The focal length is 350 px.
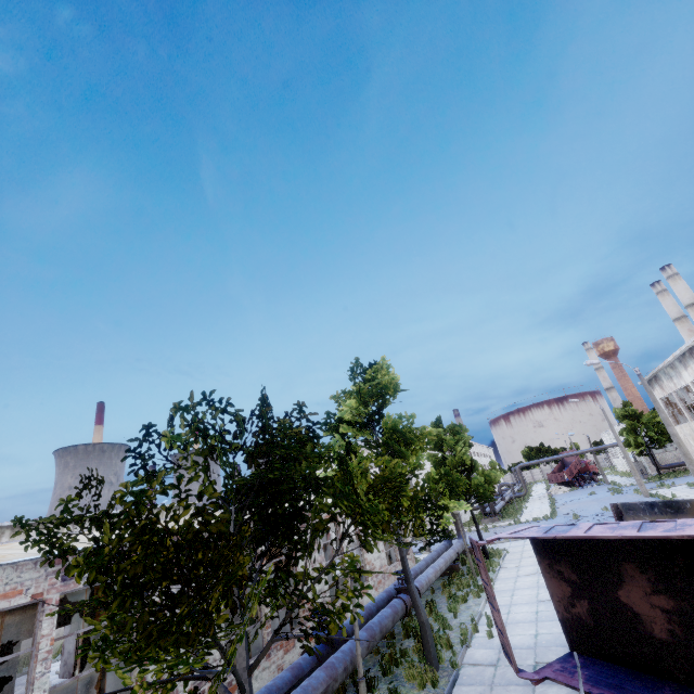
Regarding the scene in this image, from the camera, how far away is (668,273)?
6397 centimetres

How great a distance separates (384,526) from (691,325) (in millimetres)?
88507

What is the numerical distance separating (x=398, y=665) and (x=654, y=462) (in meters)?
51.3

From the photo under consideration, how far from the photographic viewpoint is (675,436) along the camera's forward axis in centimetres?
2014

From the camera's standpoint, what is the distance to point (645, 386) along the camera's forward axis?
70.4 ft

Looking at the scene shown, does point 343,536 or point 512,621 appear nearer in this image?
point 343,536

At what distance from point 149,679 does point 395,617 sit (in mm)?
7499

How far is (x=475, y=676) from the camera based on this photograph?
30.5ft

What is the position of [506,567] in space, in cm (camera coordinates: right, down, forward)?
(877, 1210, 1903)

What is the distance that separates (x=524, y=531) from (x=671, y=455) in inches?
2241

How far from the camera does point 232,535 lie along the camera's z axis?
4.22 metres

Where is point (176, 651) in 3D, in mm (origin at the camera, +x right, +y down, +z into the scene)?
(-1782, 3174, 3621)

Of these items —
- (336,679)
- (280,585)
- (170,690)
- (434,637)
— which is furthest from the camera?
(434,637)

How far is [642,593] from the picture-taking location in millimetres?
7730

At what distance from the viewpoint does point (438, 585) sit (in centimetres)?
1864

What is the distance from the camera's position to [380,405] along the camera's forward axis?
12.0 m

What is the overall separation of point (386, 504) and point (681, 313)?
291 ft

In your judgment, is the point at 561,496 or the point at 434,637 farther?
the point at 561,496

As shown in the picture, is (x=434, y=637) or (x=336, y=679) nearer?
(x=336, y=679)

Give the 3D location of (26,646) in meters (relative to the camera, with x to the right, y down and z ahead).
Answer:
(-20.08, 18.79, 21.75)

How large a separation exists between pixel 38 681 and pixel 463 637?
11.4 meters

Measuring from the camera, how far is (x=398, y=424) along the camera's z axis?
12.6 metres

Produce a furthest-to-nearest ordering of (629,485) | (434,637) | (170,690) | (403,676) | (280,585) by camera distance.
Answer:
(629,485) > (434,637) > (403,676) > (280,585) > (170,690)
